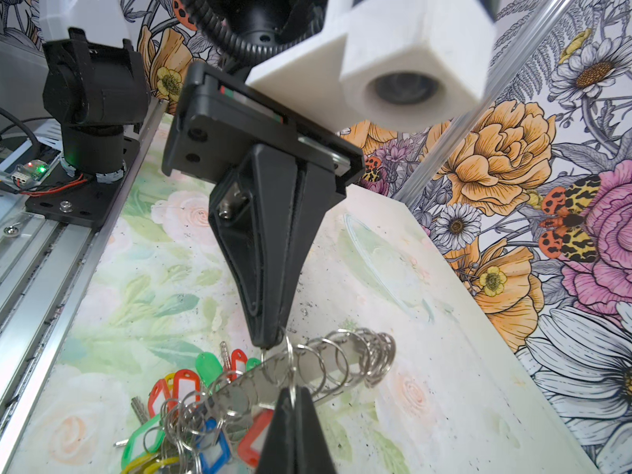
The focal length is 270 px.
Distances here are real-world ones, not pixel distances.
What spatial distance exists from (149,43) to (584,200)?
0.89m

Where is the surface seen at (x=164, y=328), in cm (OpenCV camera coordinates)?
(-15.1, 8.5, 24.7)

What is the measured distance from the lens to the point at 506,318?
0.61 metres

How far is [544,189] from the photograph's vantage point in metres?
0.61

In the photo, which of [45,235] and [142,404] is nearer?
[142,404]

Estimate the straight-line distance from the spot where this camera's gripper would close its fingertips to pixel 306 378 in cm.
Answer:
1.4

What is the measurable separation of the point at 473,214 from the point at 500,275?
165mm

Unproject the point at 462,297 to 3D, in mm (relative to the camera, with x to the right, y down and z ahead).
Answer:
(320, 128, 613)

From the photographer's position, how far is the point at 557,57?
657 millimetres

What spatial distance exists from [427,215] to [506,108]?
303 millimetres

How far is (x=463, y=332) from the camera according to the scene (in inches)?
20.16

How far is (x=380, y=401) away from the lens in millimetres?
316

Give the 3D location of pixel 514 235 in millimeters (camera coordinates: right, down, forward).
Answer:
(443, -1, 639)

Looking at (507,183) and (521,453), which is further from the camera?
(507,183)

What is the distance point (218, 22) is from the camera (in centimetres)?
12.5

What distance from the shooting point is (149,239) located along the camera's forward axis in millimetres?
310

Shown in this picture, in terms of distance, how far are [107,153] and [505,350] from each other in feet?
2.39

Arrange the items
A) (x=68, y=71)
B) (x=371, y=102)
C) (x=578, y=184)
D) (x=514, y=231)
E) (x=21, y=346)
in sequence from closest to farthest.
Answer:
(x=371, y=102), (x=21, y=346), (x=68, y=71), (x=578, y=184), (x=514, y=231)

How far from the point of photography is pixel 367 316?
0.41 m

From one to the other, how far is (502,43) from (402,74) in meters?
0.86

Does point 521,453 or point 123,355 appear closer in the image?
point 123,355

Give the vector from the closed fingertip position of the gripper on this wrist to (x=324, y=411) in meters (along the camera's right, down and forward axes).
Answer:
(0.017, 0.116, 0.180)

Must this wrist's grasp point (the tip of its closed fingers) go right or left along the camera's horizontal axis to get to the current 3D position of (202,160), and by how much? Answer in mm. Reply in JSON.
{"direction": "left", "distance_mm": 47}

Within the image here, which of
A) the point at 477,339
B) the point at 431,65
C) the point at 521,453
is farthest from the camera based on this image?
the point at 477,339

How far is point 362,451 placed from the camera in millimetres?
263

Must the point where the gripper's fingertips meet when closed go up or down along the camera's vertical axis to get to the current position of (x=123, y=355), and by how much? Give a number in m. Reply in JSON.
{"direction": "down", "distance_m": 0.042}

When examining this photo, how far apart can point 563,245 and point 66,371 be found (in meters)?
0.78
